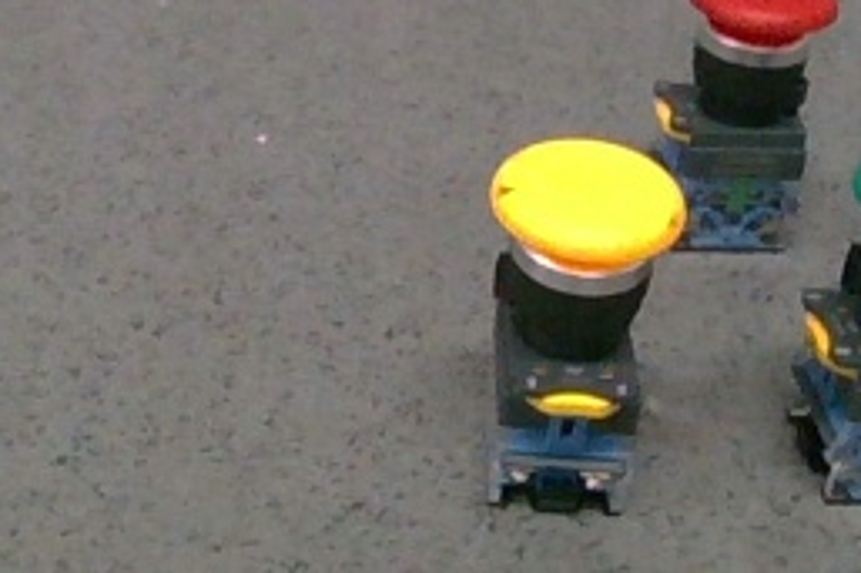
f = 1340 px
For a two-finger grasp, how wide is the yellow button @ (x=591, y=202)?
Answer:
3.8 cm, roughly.
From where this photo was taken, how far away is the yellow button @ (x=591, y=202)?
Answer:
Its depth is about 26.7 cm.
